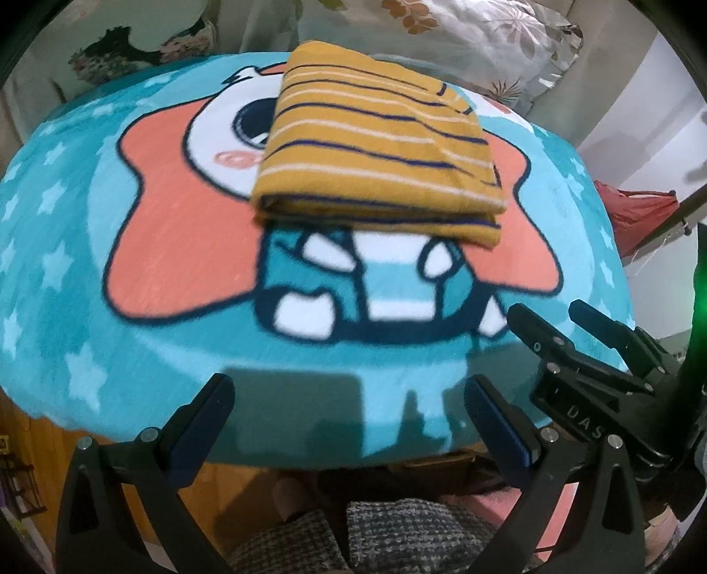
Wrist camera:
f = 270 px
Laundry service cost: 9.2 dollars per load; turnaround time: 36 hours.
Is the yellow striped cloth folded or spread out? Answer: Folded
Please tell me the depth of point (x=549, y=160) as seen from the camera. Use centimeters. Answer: 31.4 centimeters, roughly.
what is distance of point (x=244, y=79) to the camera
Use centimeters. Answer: Somewhere near 24.1 centimeters.
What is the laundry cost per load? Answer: The laundry service costs 9.2 dollars per load.
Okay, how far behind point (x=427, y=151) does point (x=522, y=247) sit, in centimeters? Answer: by 5.9 centimeters
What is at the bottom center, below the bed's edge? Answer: It is gray checkered or tweed-like fabric, apparently clothing worn by a person.
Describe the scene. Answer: A yellow cloth with navy and white stripes lies folded on a teal blanket with stars and a large cartoon character. Pillows or cushions with plant prints sit behind it, and black gripper jaws reach in from the bottom and right. A wooden-looking floor and gray checkered fabric are visible below.
